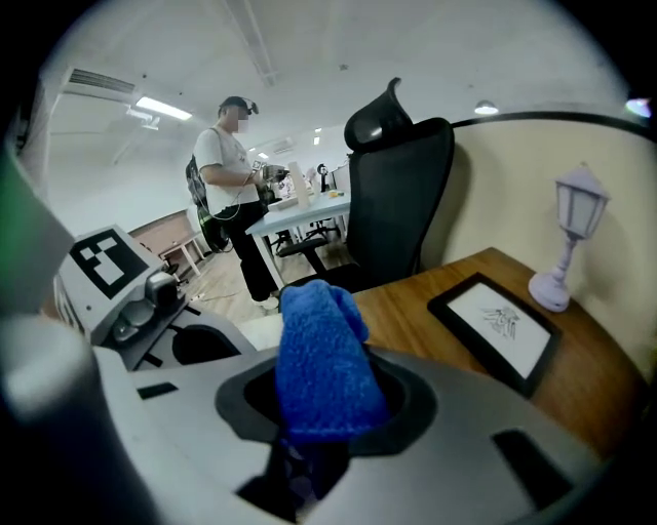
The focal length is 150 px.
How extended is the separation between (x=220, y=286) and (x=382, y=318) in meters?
2.638

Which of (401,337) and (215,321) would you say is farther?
(401,337)

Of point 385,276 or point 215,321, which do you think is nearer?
point 215,321

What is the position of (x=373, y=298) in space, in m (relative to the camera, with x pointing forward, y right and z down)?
(0.223, 0.065, 0.051)

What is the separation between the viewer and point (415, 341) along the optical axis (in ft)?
0.489

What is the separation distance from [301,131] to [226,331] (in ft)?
13.156

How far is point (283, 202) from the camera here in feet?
4.494

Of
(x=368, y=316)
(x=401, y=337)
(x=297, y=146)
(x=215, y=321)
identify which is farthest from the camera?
(x=297, y=146)

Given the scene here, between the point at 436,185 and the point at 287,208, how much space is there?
3.905ft

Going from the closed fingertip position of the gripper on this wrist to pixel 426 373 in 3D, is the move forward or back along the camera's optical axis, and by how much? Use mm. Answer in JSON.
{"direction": "back", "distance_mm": 50}

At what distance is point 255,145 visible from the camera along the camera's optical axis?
2839mm

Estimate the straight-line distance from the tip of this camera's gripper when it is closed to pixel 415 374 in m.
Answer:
0.068

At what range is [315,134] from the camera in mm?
3144

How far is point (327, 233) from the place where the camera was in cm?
286.9

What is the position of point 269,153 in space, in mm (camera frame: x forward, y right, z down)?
(3347, -1536, -2863)

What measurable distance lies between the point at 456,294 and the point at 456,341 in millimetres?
65

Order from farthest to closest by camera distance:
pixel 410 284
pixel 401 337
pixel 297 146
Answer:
pixel 297 146 → pixel 410 284 → pixel 401 337

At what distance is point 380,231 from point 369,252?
0.379 ft

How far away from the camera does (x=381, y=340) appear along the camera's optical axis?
16.2 cm

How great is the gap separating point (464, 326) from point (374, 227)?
0.467 m

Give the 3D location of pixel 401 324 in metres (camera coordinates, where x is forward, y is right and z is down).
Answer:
(0.173, 0.089, 0.074)

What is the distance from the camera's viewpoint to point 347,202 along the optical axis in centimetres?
91.3

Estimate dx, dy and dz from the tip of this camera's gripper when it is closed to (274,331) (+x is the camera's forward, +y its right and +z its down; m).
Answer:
(0.108, -0.075, 0.048)

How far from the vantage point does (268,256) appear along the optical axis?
1.043 m

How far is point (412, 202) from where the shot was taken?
353mm

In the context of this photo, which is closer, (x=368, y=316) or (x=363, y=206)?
(x=368, y=316)

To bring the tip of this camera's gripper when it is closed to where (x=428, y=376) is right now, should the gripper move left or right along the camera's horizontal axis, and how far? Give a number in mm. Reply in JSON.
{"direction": "right", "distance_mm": 52}
